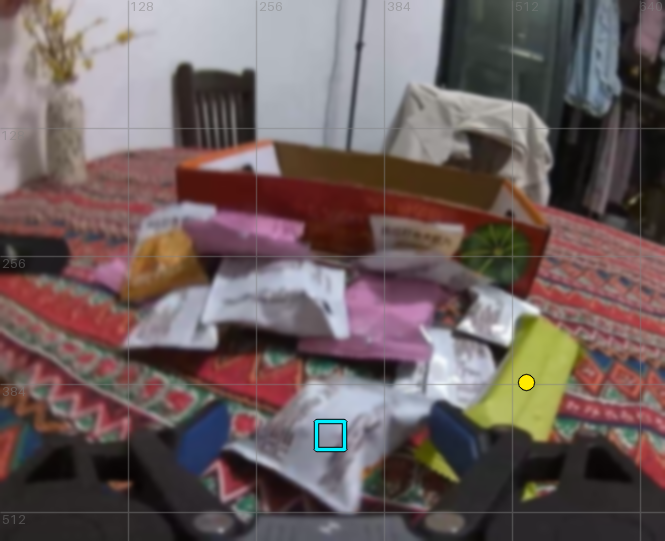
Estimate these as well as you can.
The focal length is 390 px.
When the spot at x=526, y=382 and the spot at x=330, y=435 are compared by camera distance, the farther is the spot at x=526, y=382.
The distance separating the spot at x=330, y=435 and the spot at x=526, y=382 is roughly 10.5 centimetres.
